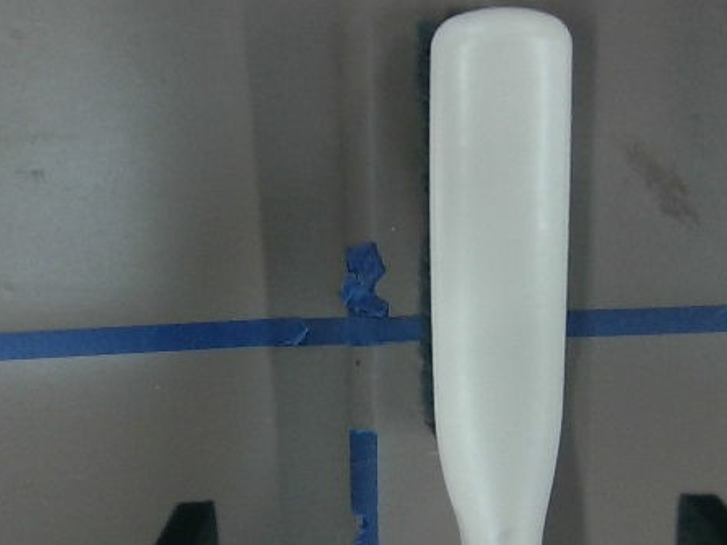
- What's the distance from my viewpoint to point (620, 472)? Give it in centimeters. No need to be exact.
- Roughly 28 centimeters
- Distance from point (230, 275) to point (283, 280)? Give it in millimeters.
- Roughly 18 millimeters
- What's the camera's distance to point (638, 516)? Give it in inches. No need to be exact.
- Roughly 11 inches
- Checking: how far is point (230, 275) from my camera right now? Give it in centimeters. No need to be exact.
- Roughly 26 centimeters
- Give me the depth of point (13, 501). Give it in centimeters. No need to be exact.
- Roughly 28 centimeters
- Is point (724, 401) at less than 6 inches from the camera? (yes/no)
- No
